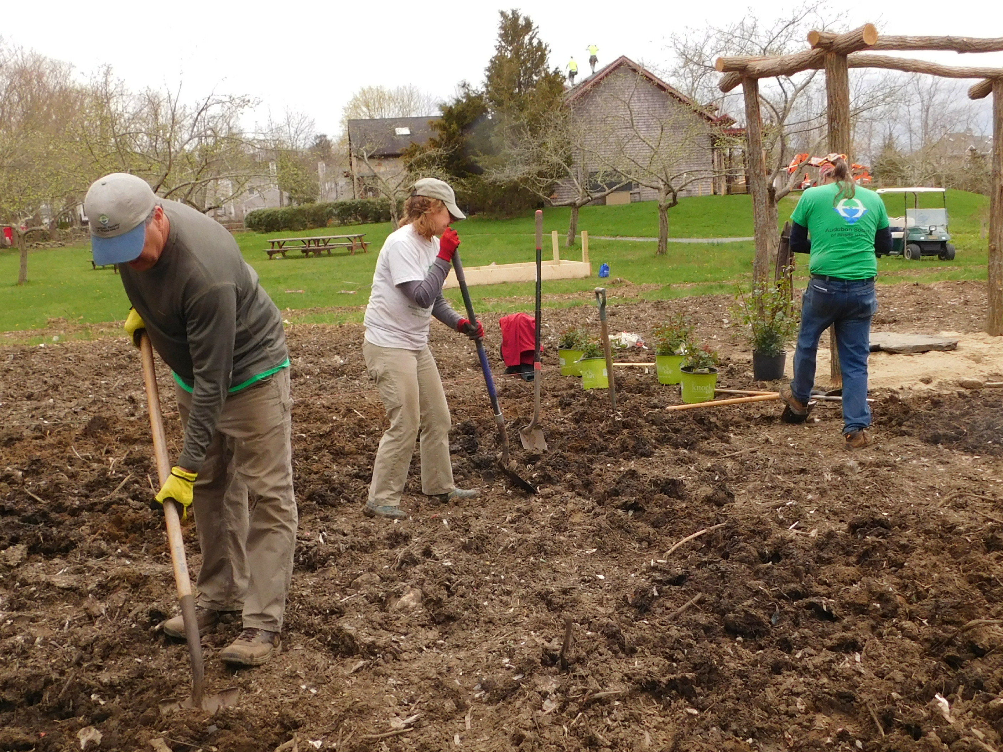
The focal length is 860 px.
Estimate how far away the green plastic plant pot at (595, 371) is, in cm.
769.1
